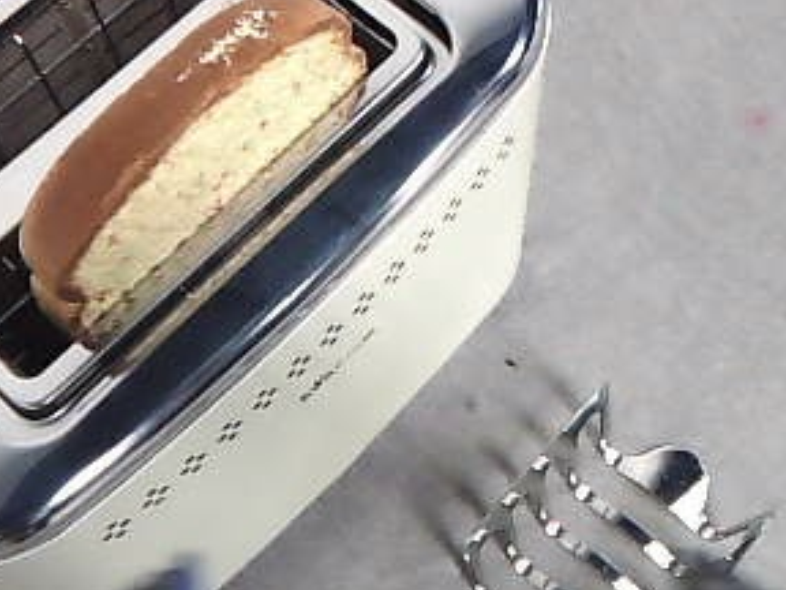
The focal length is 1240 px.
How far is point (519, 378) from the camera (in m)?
0.51
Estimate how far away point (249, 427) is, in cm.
35.8
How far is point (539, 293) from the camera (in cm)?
51.9
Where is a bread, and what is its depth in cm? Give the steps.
Location: (268, 72)
Endpoints: (35, 292), (335, 9)
Span in pixels = √((335 − 35)² + (292 − 9)²) = 412 px
Actual span ≈ 10.1 cm
Depth = focal length × actual span ÷ span in pixels = 1240 × 10.1 ÷ 412 = 30.4 cm
